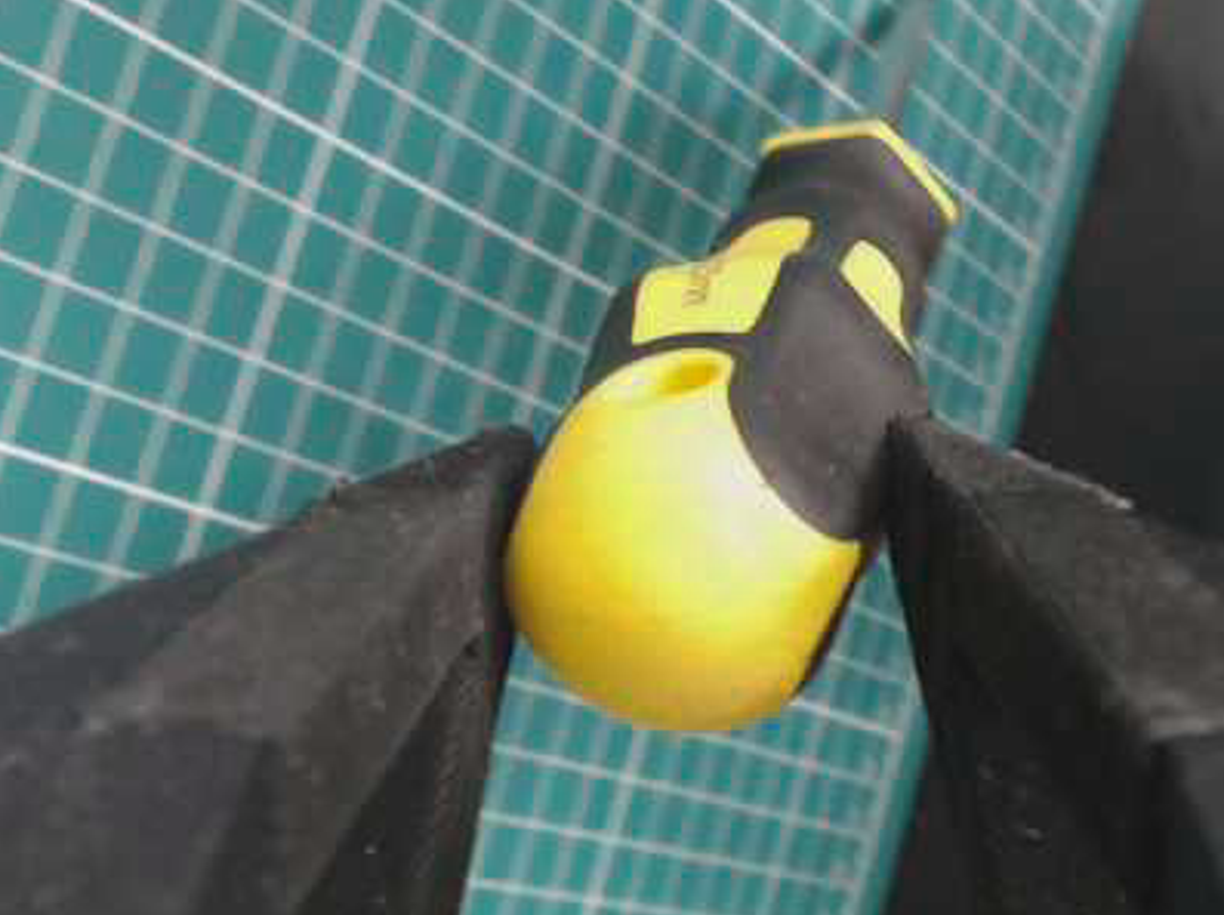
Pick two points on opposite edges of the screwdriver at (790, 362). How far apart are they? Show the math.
True size ≈ 2.4 cm
Edge pixels: (626, 289), (907, 415)
Size in pixels = √((907 - 626)² + (415 - 289)²) = 308 px
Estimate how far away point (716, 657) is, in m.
0.136
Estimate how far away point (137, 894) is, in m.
0.078
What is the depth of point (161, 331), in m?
0.236
